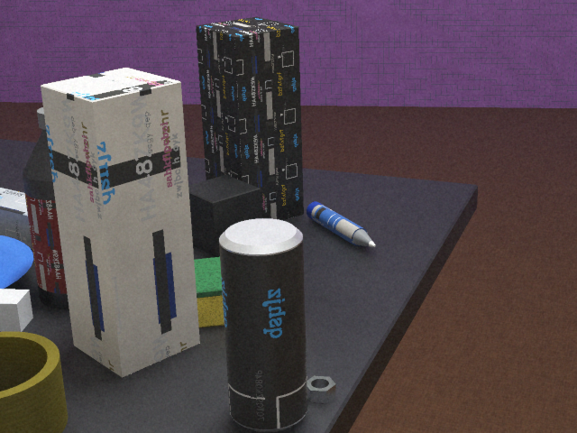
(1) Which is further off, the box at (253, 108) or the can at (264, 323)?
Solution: The box.
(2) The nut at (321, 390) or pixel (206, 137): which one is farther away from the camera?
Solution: Pixel (206, 137).
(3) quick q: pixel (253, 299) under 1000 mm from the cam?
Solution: Yes.
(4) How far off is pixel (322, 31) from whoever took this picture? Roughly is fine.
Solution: 3976 mm.
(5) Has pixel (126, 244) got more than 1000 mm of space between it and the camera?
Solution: No.
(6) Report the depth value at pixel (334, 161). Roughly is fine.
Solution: 3387 mm.
